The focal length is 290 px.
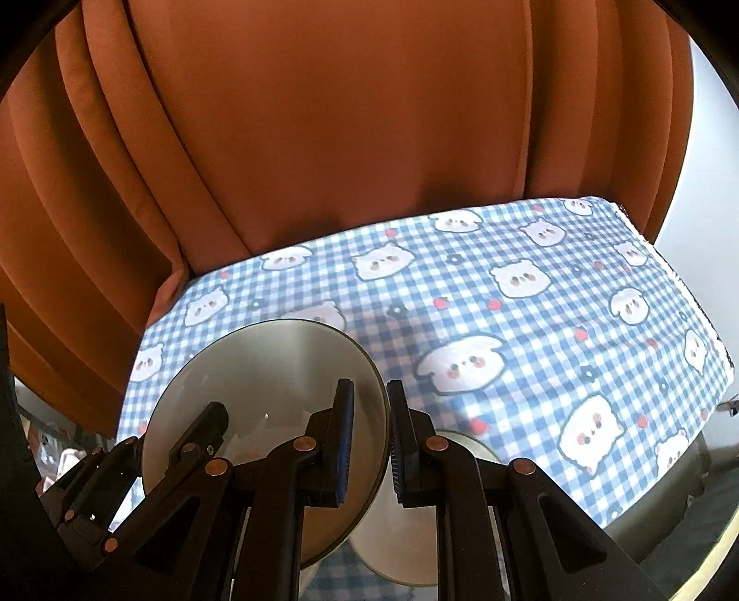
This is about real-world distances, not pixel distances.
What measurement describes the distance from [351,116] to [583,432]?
541 mm

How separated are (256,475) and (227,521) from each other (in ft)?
0.059

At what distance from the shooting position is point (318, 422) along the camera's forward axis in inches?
3.57

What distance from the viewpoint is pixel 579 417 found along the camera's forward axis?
0.837 feet

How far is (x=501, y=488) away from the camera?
0.062 metres

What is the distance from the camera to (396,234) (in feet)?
1.692

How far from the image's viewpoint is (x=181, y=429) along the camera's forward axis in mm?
119

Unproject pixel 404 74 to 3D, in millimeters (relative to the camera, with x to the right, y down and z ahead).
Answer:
(56, -370, 314)

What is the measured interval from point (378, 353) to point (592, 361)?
0.976ft

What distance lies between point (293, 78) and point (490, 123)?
0.341 m

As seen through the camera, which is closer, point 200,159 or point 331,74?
point 331,74

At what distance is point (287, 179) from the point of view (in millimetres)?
430

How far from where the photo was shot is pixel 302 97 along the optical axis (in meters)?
0.321

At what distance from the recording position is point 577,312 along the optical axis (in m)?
0.346

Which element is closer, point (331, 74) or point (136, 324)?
point (331, 74)

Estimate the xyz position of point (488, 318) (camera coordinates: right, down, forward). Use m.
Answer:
(0.168, 0.002, 0.368)

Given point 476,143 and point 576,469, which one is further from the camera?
point 476,143

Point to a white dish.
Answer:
[462, 439]
